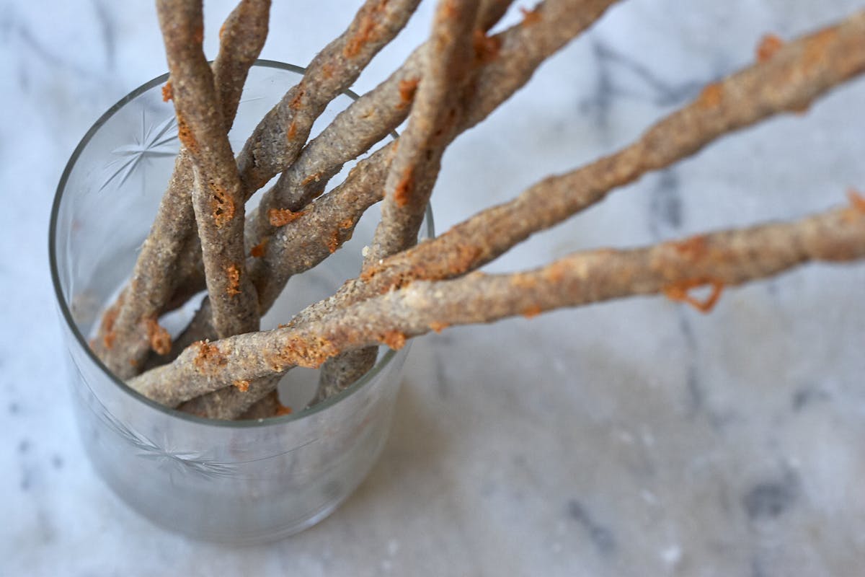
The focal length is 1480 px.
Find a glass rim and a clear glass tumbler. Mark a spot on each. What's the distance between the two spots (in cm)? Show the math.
Glass rim: pixel (85, 342), depth ≈ 29.3 cm
Clear glass tumbler: pixel (174, 441), depth ≈ 30.2 cm
Difference across the image ≈ 2.6 cm
Depth difference = 30.2 - 29.3 = 0.9 cm
Total distance = √(difference across the image² + depth difference²) = √(2.6² + 0.9²) = 2.8 cm
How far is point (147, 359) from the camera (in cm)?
32.8
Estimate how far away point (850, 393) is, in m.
0.371
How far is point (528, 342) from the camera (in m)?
0.373
